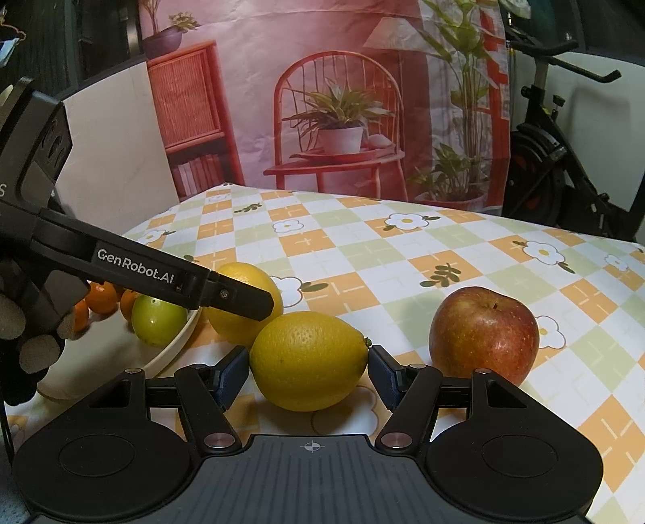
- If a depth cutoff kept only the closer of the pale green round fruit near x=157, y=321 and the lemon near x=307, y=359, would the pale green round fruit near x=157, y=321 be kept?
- No.
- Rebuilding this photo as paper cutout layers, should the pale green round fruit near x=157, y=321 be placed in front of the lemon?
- No.
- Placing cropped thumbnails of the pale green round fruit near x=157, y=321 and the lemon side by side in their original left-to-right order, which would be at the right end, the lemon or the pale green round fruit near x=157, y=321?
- The lemon.
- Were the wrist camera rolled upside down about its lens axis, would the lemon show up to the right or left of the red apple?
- Right.
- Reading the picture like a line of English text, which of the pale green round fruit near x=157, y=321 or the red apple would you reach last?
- The red apple.
